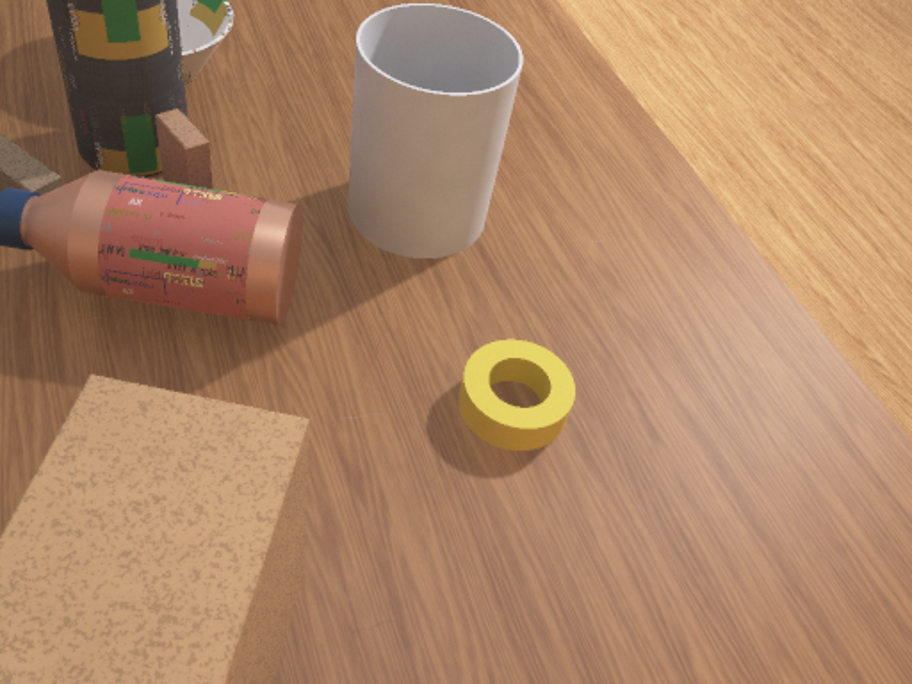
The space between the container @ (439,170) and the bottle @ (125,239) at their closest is 45 millimetres.
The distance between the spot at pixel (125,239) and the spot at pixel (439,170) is 162 millimetres.
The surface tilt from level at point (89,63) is 90 deg.
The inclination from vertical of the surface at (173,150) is 1 deg.
